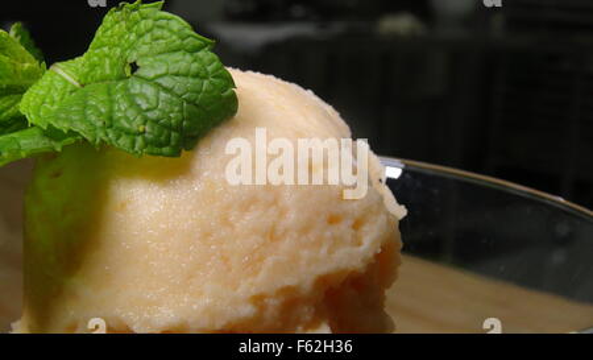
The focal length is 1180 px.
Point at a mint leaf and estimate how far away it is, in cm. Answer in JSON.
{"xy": [25, 40], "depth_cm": 19.6}
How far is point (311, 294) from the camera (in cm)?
17.3
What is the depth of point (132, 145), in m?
0.170
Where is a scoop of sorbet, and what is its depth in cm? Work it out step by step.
Position in the image: (208, 236)
Opposite edges: (27, 244), (395, 228)
Apparent span = sqrt((395 - 27)**2 + (244 - 228)**2) = 368 px
Actual span ~ 5.4 cm
Depth = focal length * actual span / apparent span = 1180 * 5.4 / 368 = 17.3 cm
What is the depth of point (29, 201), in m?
0.182
